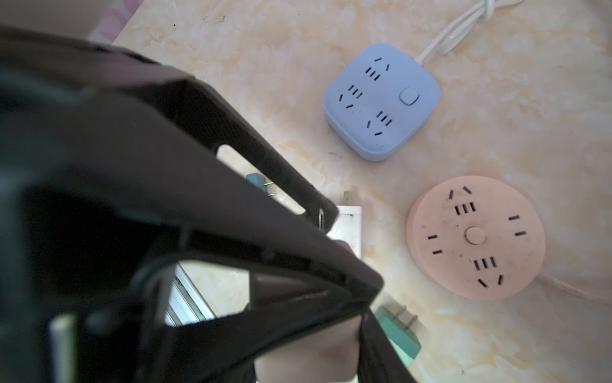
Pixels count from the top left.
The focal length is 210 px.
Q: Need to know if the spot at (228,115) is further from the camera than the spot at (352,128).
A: No
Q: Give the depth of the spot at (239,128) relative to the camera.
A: About 6.8 cm
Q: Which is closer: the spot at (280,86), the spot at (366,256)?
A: The spot at (366,256)
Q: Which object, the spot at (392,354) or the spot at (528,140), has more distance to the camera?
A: The spot at (528,140)
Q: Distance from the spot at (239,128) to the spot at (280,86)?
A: About 24.7 cm
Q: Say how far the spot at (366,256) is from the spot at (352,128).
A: About 13.0 cm
